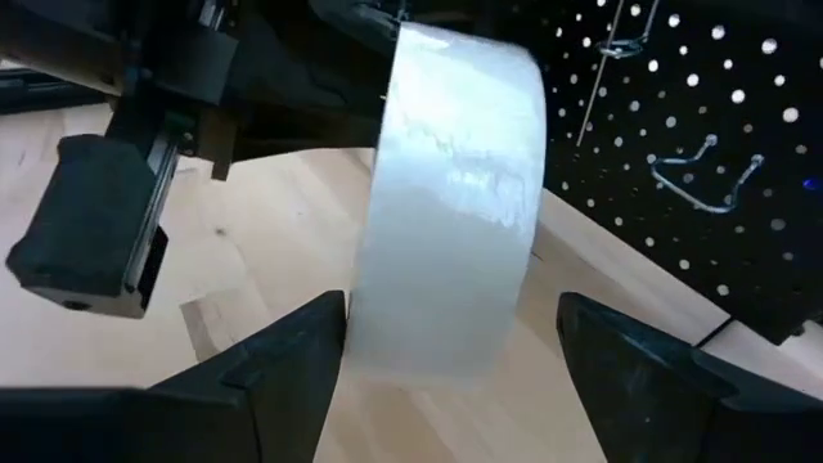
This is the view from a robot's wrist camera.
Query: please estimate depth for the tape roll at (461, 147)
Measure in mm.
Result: Depth: 89 mm.
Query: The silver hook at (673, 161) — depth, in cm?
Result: It's about 24.7 cm away.
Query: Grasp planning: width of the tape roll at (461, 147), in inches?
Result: It's about 1.4 in across.
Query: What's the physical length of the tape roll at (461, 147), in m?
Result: Somewhere around 0.087 m.
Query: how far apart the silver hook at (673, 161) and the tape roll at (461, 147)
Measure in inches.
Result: Around 8.5 in, point to point.
